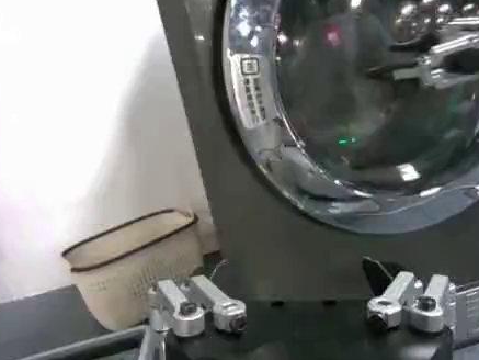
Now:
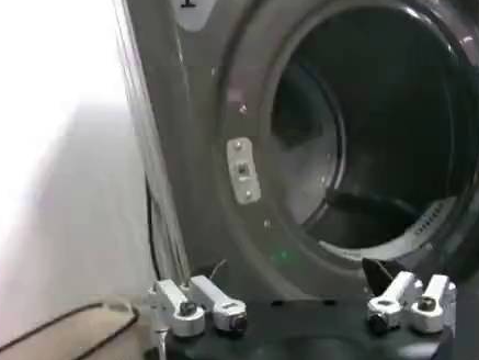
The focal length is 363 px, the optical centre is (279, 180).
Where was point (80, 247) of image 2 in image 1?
[161, 160]
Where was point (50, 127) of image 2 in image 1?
[134, 55]
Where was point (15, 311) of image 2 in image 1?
[116, 206]
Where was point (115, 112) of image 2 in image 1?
hidden
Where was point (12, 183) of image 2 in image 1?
[108, 104]
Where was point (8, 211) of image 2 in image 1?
[106, 126]
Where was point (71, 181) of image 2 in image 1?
[152, 103]
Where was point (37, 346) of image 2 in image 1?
[129, 233]
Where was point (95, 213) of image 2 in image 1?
[172, 132]
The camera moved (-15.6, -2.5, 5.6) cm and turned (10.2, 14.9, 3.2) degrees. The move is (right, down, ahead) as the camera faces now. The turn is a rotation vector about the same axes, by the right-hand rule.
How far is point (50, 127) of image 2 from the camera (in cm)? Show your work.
In image 1: (134, 55)
Lens distortion: small
Without the rotation = (134, 55) rotated by (-10.2, -14.9, -3.2) degrees = (13, 122)
Parallax in x = 13 - 50 = -37 px
Pixels from centre = 13 - 279 = -266 px
Depth = (focal length * move right - pixels from centre * move ahead) / parallax = (363 * (-15.6) - (-266) * 5.6) / (-37) = (-5662.8 - (-1489.6)) / (-37) = -4173.2 / (-37) = 112.8 cm
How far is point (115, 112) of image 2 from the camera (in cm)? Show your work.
In image 1: hidden, so can't triangulate
Depth by eye ≈ 122.9 cm
